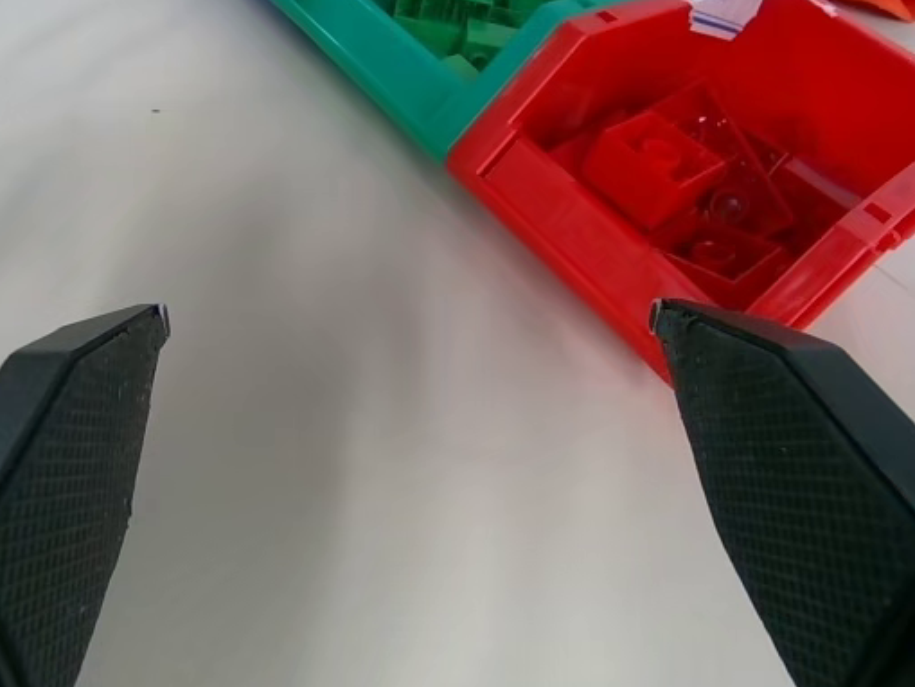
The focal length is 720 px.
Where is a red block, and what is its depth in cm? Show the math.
Location: (667, 160)
Opposite edges: (589, 14), (859, 275)
Size in the image = √((859 - 589)² + (275 - 14)²) = 376 px
Physical size ≈ 11.7 cm
Distance from the camera = focal length × physical size / size in the image = 720 × 11.7 / 376 = 22.4 cm
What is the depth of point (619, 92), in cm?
27.2
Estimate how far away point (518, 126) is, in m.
0.243
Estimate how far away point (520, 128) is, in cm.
24.3
